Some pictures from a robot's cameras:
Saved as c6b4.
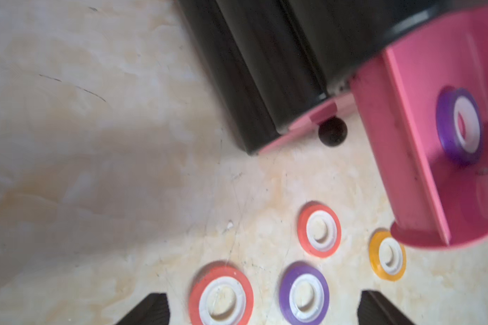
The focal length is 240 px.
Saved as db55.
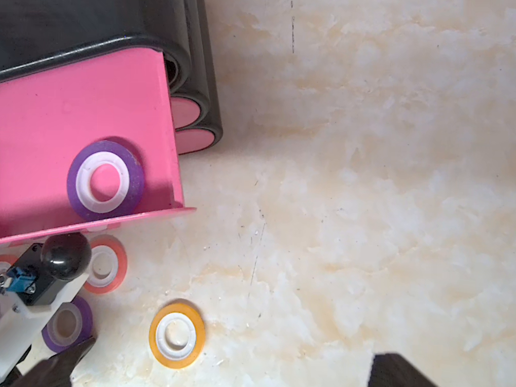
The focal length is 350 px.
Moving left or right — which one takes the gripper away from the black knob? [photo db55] right
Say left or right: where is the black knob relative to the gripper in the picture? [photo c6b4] right
